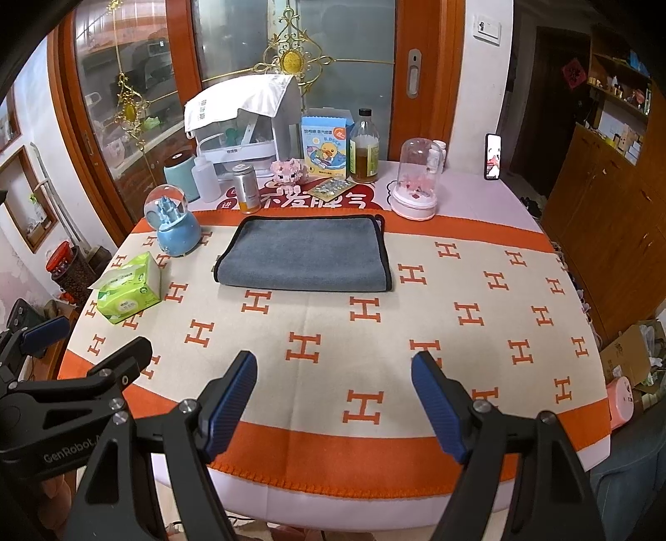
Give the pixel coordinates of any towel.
[306, 256]
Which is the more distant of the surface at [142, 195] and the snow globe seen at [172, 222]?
Of the surface at [142, 195] and the snow globe seen at [172, 222], the one sitting further away is the surface at [142, 195].
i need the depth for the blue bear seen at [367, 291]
The camera can't see the blue bear from here.
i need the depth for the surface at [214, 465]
The distance between the lens and the surface at [214, 465] is 24.2cm.
